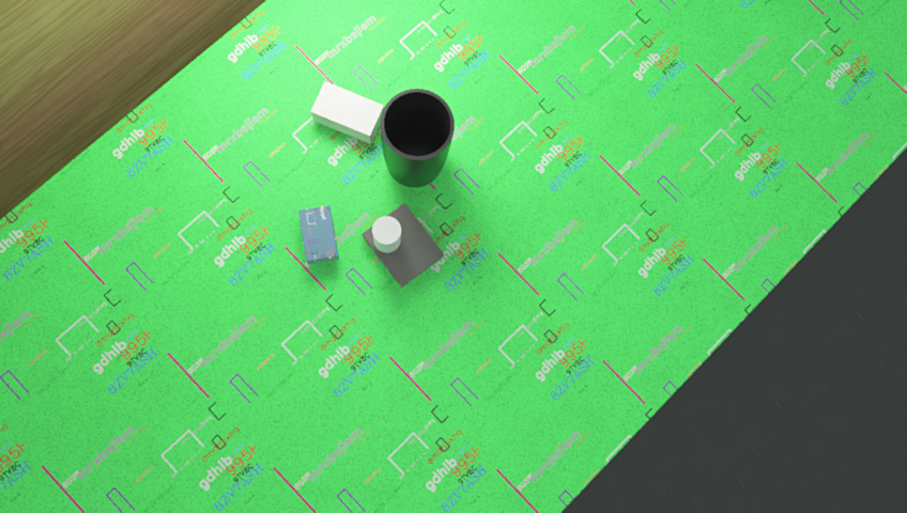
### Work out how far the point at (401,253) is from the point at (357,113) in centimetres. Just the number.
21.4

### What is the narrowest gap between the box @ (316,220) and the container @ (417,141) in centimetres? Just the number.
9.9

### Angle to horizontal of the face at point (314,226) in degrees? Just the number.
0

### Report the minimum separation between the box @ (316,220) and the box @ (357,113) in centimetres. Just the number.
11.5

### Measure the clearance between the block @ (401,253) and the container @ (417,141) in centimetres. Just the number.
2.8

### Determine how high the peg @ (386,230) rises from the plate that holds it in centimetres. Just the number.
6.8

